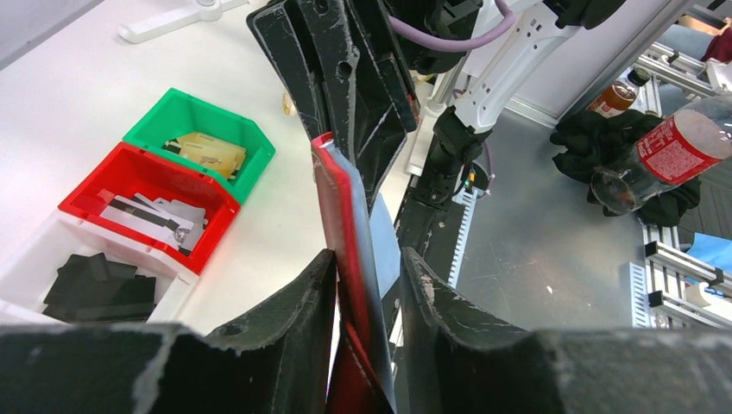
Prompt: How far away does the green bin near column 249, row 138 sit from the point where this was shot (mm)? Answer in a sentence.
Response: The distance between the lens and the green bin near column 249, row 138 is 608 mm.

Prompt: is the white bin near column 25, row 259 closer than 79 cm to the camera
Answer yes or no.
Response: Yes.

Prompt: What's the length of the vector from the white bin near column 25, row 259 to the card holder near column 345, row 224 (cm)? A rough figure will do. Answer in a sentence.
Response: Going straight from the white bin near column 25, row 259 to the card holder near column 345, row 224 covers 51 cm.

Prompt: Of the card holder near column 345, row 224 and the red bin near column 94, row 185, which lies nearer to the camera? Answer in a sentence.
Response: Out of the card holder near column 345, row 224 and the red bin near column 94, row 185, closest to the camera is the card holder.

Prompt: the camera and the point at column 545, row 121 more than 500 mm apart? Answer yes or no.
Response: Yes.

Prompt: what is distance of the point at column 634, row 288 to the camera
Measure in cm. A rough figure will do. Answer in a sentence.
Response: The camera sees the point at column 634, row 288 at a depth of 71 cm.

